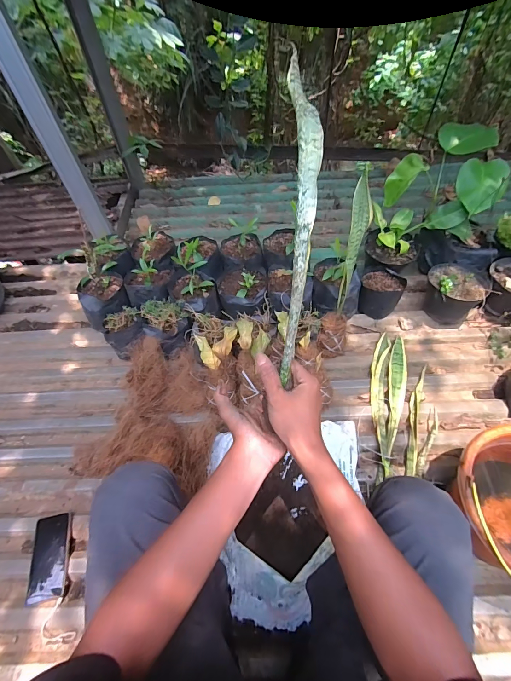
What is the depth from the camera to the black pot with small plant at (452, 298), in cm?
100.7
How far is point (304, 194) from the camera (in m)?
0.355
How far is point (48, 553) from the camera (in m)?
0.696
